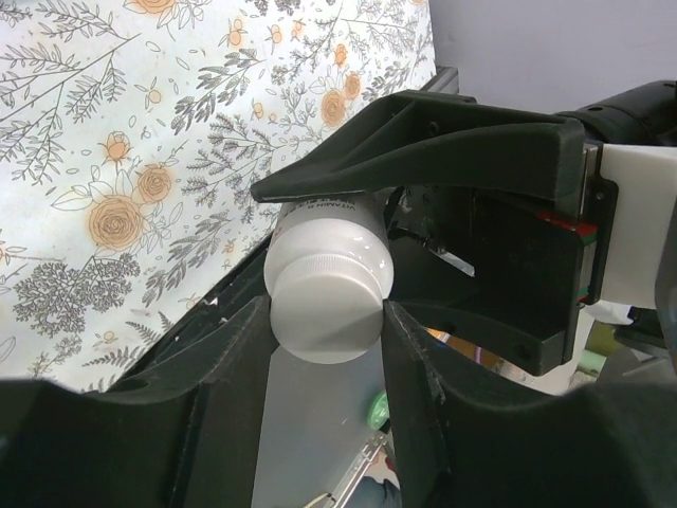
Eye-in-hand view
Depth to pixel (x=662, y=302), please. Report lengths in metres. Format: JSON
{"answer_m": 0.126}
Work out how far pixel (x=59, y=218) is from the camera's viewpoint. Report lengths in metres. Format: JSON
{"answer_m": 0.277}
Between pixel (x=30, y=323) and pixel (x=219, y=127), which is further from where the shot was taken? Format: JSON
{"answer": "pixel (x=219, y=127)"}
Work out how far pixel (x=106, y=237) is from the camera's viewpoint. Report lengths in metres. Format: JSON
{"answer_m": 0.305}
